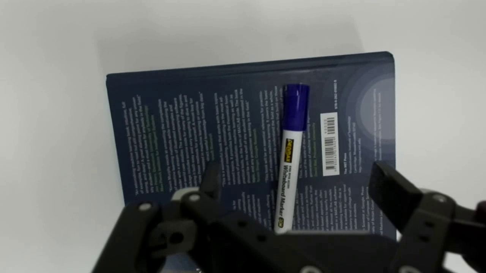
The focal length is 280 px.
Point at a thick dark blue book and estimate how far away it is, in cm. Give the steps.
Position in the image: (196, 115)
Edge pixels: (116, 147), (394, 144)
Apparent size = √((394 - 116)² + (147 - 144)²) = 278 px
True size ≈ 23.4 cm
Depth = focal length × true size / apparent size = 280 × 23.4 / 278 = 23.6 cm
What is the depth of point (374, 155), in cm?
23.9
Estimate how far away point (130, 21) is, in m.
0.260
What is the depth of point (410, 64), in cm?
27.4
